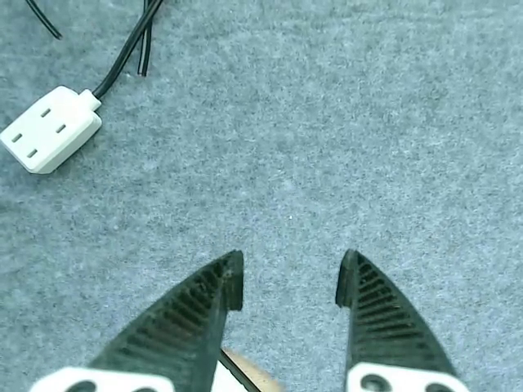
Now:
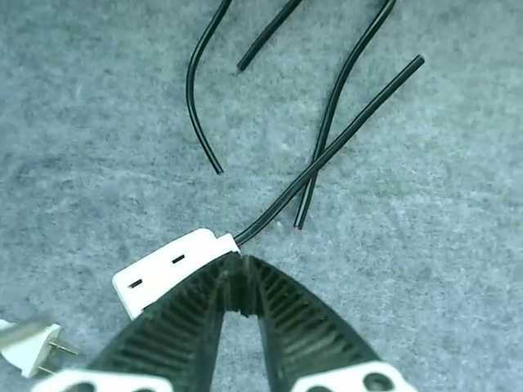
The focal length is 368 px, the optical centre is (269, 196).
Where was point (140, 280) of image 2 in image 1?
[20, 134]
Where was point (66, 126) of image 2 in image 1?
out of view
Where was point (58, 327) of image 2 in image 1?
out of view
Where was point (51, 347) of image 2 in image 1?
out of view
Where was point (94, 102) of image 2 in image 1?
out of view
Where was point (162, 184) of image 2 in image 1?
[23, 59]
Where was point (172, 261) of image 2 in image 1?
[40, 115]
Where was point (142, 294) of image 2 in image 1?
[24, 145]
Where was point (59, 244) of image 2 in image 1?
out of view
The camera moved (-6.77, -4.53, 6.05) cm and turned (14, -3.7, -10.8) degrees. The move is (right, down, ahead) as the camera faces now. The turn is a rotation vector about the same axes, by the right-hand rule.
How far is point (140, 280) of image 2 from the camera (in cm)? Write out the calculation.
Match in image 1: (20, 134)
Lens distortion: small
Without the rotation = (20, 134) rotated by (-14, 3.7, 10.8) degrees = (65, 184)
Shift in y = 184 - 280 = -96 px
Pixels from centre = 184 - 196 = -12 px
Depth = (focal length * move down - pixels from centre * move ahead) / shift = (368 * (-4.53) - (-12) * 6.05) / (-96) = (-1667.04 - (-72.6)) / (-96) = -1594.44 / (-96) = 16.6 cm
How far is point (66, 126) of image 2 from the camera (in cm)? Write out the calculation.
Match in image 1: out of view, so can't triangulate
Depth ~ 19.6 cm
